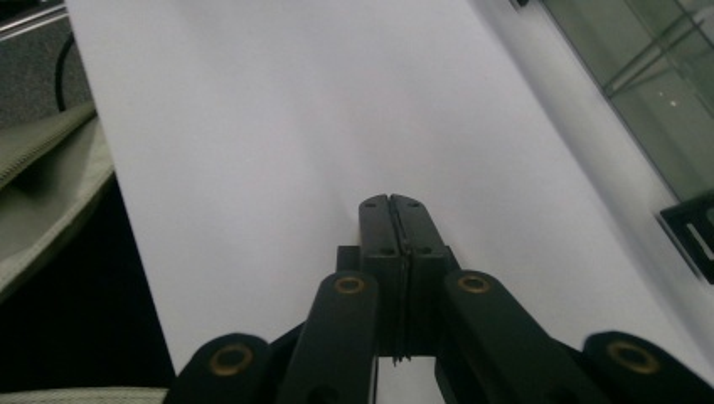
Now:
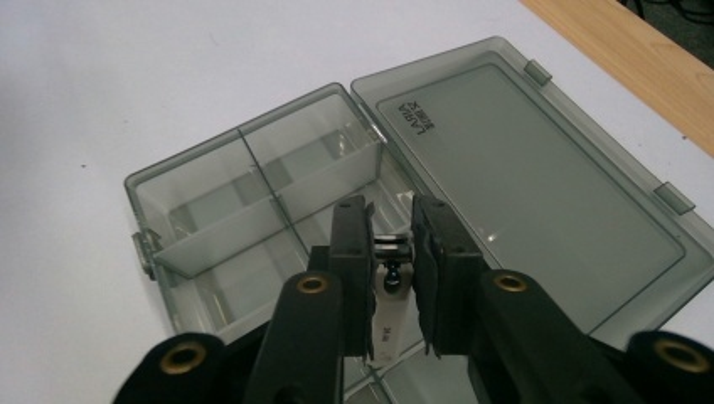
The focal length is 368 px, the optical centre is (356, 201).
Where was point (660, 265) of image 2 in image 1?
out of view
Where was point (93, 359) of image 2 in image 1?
[423, 87]
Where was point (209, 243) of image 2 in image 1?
out of view
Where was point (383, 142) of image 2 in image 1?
out of view
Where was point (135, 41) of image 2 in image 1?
out of view
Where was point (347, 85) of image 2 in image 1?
out of view
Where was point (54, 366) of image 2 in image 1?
[373, 90]
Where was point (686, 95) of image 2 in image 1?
out of view
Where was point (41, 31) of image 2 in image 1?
out of view
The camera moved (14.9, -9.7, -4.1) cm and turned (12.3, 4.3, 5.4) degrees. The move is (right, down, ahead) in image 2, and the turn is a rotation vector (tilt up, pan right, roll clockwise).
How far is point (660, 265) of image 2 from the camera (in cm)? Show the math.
Same point in image 1: out of view, so can't triangulate
Depth by eye ≈ 20.3 cm
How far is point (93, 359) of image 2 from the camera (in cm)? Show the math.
Same point in image 1: (423, 87)
Lens distortion: small
Without the rotation = (423, 87) rotated by (-12.3, -4.3, -5.4) degrees = (386, 166)
Disparity in x = 386 - 93 = 293 px
Pixels from centre = 386 - 356 = 30 px
Depth = (focal length × move right - pixels from centre × move ahead) / disparity = (368 × 14.9 - 30 × (-4.1)) / 293 = (5483.2 - (-123)) / 293 = 5606.2 / 293 = 19.1 cm
